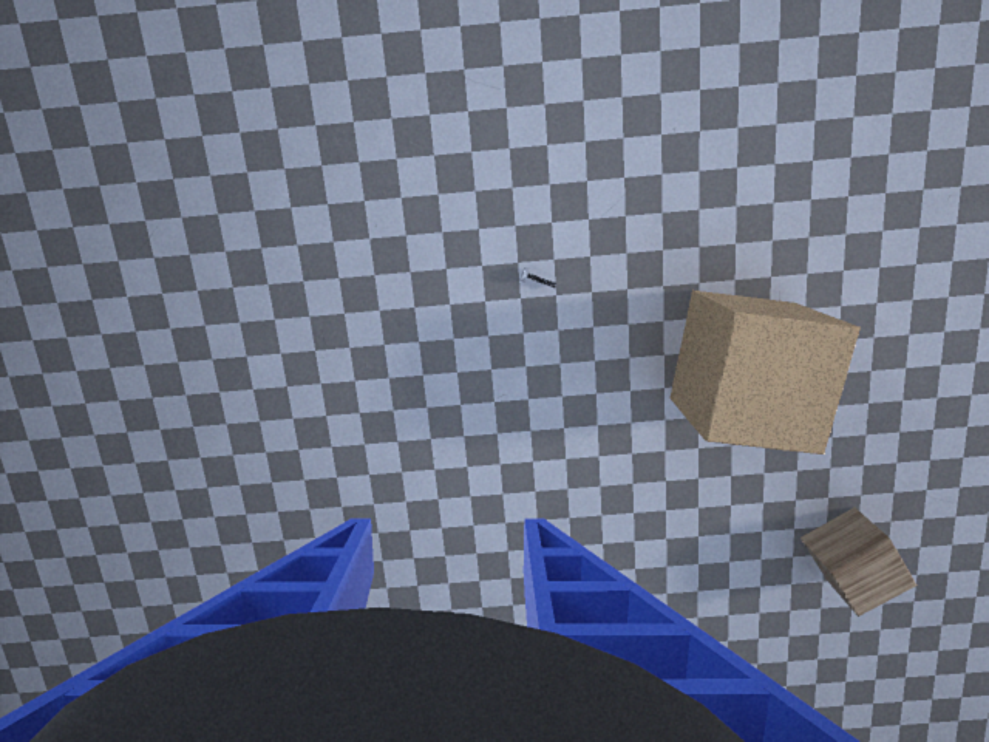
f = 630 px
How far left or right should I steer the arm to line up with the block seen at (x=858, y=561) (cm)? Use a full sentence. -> Centering the tool tip on the block seen at (x=858, y=561) calls for a sideways translation of 25.7 centimetres to the right.
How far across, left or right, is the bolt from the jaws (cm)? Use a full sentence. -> The left-right offset of the bolt with respect to the end effector is 3.9 centimetres to the right.
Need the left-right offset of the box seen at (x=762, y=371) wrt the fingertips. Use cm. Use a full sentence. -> In the left-right direction, the box seen at (x=762, y=371) is displaced from the claw by 16.1 centimetres to the right.
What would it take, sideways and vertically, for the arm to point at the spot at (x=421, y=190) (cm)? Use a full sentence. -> Before approaching the spot at (x=421, y=190), the arm must first move 3.6 centimetres to the left and 6.3 centimetres up.
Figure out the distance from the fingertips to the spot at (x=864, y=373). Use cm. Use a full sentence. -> Measured from the fingertips, the spot at (x=864, y=373) is 40.8 centimetres away.
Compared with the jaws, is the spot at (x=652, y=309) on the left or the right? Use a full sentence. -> With respect to the fingers, the spot at (x=652, y=309) is located on the right.
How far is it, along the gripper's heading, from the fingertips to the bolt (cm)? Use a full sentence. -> The bolt lies ahead of the gripper tips, along the gripper axis, by 29.9 centimetres.
